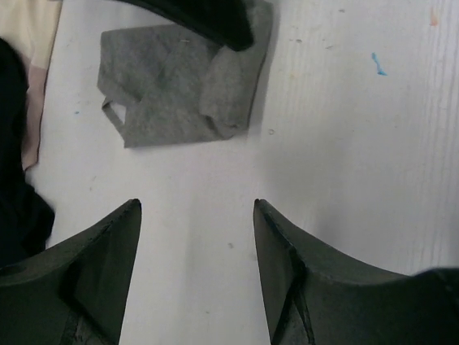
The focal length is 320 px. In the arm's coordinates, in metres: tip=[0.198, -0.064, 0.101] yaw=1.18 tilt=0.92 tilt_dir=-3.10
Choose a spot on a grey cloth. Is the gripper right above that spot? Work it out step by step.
Grey cloth: at (184, 88)
Where the gripper would land: (264, 182)
Gap right in the image ~ -0.059 m
Gap up in the image ~ 0.070 m
Image right, in the arm's axes = (cos(yaw), sin(yaw)) = (cos(1.18), sin(1.18)) = (0.381, 0.925)
Image up, in the arm's axes = (-sin(yaw), cos(yaw)) = (-0.925, 0.381)
Move = gap right * image right + gap up * image up = -0.059 * (0.381, 0.925) + 0.070 * (-0.925, 0.381) = (-0.087, -0.028) m
Target = tip + move = (0.198, -0.064) + (-0.087, -0.028) = (0.111, -0.092) m
Distance to move = sqrt((-0.087)**2 + (-0.028)**2) = 0.091 m
Lined up (within 0.02 m)? 0.091 >= 0.02, so no
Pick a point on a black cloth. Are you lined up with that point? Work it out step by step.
Black cloth: at (2, 222)
Where the gripper would land: (264, 182)
Gap right in the image ~ -0.295 m
Gap up in the image ~ -0.062 m
Image right, in the arm's axes = (cos(yaw), sin(yaw)) = (cos(1.18), sin(1.18)) = (0.381, 0.925)
Image up, in the arm's axes = (-sin(yaw), cos(yaw)) = (-0.925, 0.381)
Move = gap right * image right + gap up * image up = -0.295 * (0.381, 0.925) + (-0.062) * (-0.925, 0.381) = (-0.055, -0.296) m
Target = tip + move = (0.198, -0.064) + (-0.055, -0.296) = (0.143, -0.360) m
Distance to move = sqrt((-0.055)**2 + (-0.296)**2) = 0.301 m
Lined up (within 0.02 m)? 0.301 >= 0.02, so no
